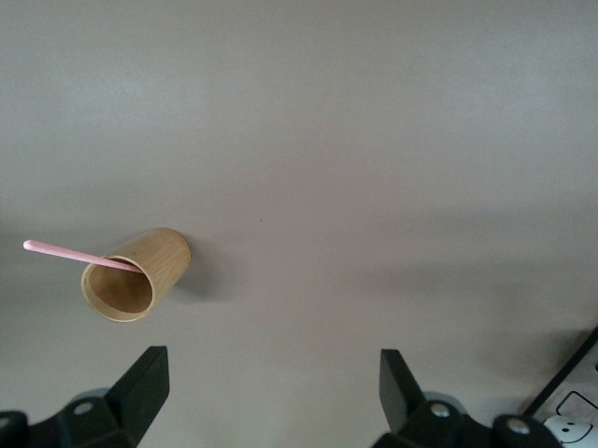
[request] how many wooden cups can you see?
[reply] just one
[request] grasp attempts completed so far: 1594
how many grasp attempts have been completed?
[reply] 1594 grasp attempts
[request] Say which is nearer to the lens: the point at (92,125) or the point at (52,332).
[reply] The point at (92,125), by the look of it.
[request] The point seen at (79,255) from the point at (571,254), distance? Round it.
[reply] 0.62 m or so.
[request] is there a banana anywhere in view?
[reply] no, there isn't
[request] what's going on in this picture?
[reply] a wooden cup with a pink stick in it is on a plain pale surface, with black gripper fingers at the bottom and part of a black-edged item with a cartoon face in the corner.
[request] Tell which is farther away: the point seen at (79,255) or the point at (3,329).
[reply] The point at (3,329) sits farther back.
